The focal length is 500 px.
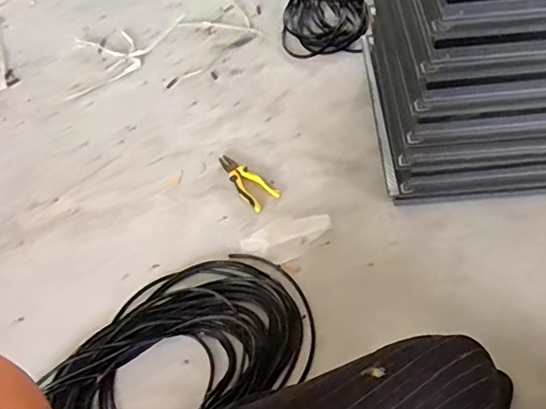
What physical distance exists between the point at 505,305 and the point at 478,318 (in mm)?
61

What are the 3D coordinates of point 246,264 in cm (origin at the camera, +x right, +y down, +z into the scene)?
(-5.4, 13.2, 109.1)

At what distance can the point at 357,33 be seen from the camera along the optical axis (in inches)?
58.67

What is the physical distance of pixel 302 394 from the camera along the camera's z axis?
44.3 centimetres

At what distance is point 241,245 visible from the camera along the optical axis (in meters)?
1.11

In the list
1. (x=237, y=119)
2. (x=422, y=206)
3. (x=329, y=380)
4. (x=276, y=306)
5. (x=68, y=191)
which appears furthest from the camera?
(x=237, y=119)

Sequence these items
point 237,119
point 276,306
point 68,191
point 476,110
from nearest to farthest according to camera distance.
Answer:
point 476,110, point 276,306, point 68,191, point 237,119

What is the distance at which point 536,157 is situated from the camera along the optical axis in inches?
40.72

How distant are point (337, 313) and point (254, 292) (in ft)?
0.59

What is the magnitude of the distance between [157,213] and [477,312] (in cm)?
74.6

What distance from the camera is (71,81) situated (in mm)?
1455

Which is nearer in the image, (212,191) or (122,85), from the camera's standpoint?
(212,191)

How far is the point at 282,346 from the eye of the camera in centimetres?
97.7

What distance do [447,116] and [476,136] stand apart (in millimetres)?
100

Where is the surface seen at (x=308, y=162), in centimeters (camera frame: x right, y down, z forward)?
(9.2, -10.3, 126.7)

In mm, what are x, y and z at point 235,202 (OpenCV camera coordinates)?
(-85, -1, 1199)

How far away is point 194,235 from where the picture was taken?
1.16 meters

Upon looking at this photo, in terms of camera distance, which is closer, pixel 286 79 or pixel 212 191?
pixel 212 191

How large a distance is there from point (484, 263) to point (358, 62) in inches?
27.03

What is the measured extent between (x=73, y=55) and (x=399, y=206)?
1.01 m

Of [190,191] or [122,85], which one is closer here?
[190,191]

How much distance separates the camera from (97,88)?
1.45 meters

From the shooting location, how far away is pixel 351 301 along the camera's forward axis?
1031mm
